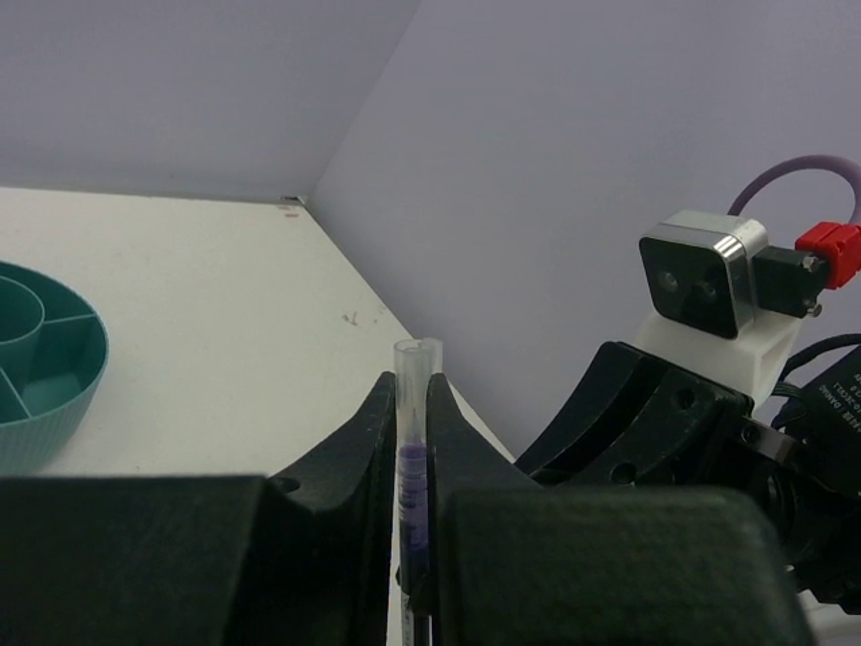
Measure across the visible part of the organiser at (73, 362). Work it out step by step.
Actual size ≈ 13.1 cm
Edge pixels: (53, 280), (53, 455)
Apparent size = 455 − 280 = 175 px
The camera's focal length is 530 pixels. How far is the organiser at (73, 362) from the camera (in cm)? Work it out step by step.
Depth = focal length × actual size ÷ apparent size = 530 × 13.1 ÷ 175 = 39.7 cm
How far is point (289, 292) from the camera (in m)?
0.72
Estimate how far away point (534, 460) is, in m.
0.20
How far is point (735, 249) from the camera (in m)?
0.18
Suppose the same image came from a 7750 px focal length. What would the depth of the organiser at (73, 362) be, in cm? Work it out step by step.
Depth = focal length × actual size ÷ apparent size = 7750 × 13.1 ÷ 175 = 580.1 cm
